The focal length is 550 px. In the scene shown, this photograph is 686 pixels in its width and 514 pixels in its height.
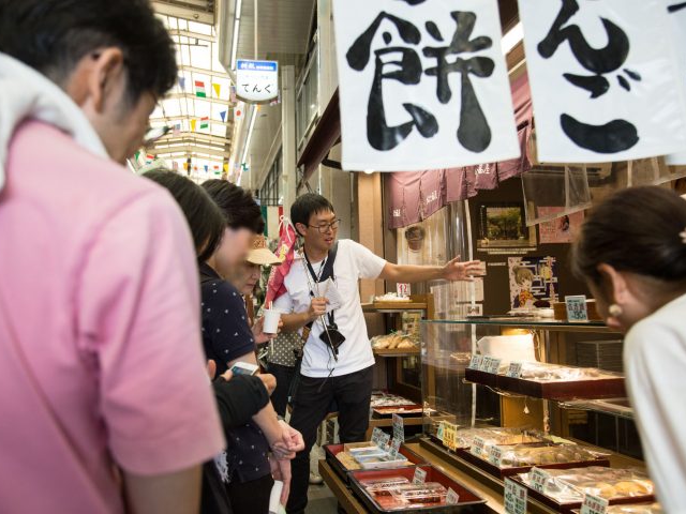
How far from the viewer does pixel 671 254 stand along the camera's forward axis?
1380mm

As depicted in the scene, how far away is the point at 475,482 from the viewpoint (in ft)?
9.27

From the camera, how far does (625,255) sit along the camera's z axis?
1.42m

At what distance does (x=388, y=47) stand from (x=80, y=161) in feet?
4.13

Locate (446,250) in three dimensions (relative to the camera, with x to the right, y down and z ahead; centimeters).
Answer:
(111, -7, 593)

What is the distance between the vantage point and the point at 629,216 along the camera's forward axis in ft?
4.66

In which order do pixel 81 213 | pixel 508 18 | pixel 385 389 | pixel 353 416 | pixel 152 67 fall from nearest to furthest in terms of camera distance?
1. pixel 81 213
2. pixel 152 67
3. pixel 508 18
4. pixel 353 416
5. pixel 385 389

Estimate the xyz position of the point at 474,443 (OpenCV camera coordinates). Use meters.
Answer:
(0.73, 1.05, 3.10)

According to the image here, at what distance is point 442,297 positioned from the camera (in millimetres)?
5694

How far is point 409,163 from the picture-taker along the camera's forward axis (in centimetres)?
171

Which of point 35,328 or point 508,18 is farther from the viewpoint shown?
point 508,18

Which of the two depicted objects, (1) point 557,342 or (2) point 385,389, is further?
(2) point 385,389

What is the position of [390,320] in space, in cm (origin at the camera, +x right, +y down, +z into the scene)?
(59, 79, 683)

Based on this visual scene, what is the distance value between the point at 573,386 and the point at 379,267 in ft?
6.34

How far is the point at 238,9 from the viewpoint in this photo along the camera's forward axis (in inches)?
330

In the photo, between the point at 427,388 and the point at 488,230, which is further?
the point at 488,230

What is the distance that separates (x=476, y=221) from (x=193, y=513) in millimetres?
6981

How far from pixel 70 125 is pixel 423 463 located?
2.79 m

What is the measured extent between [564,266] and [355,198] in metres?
2.99

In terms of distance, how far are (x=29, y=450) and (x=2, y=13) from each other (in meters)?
0.71

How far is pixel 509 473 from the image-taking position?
267 cm

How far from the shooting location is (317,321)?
4.06m

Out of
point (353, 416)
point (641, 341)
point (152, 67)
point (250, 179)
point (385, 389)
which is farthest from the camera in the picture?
point (250, 179)
